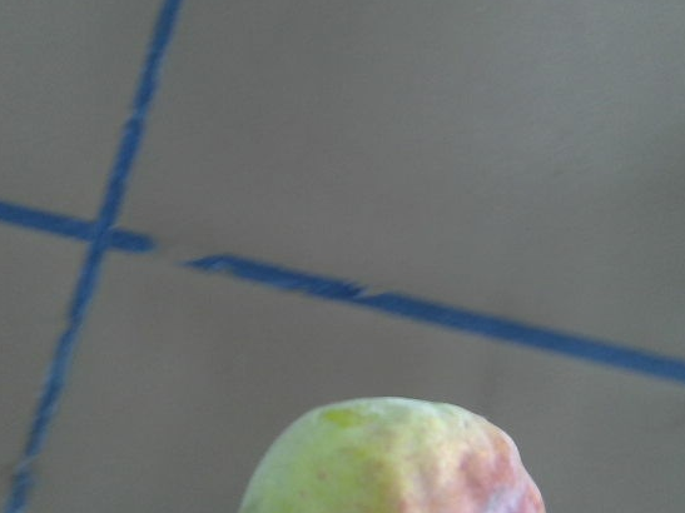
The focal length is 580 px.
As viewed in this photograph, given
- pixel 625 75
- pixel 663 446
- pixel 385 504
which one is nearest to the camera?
pixel 385 504

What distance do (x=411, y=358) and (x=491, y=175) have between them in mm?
93

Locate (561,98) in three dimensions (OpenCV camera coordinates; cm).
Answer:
(10.3, -7.4, 27.5)

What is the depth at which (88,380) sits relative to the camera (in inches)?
10.44

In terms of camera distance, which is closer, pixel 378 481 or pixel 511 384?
pixel 378 481

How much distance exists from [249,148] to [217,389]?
11.5cm

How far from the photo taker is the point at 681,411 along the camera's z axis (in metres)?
0.253

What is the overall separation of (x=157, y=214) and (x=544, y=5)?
8.30 inches

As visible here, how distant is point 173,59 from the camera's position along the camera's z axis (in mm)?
288

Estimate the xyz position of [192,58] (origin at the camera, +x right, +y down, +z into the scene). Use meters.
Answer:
(-0.074, -0.098, 0.288)

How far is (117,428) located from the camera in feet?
0.857

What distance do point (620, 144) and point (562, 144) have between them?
26mm

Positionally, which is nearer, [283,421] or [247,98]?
[283,421]

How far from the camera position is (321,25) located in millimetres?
287

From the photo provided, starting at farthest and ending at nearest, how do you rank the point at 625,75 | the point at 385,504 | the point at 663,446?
1. the point at 625,75
2. the point at 663,446
3. the point at 385,504

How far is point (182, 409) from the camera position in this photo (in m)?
0.262

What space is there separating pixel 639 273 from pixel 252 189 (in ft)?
0.595

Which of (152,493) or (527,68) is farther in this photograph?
(527,68)

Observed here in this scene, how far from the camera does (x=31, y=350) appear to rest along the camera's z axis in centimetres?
26.8

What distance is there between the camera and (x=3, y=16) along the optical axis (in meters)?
0.296

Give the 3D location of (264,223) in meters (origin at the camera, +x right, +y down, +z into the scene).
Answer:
(-0.037, -0.016, 0.273)

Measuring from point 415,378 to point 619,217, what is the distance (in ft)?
0.389

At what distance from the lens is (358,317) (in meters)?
0.265
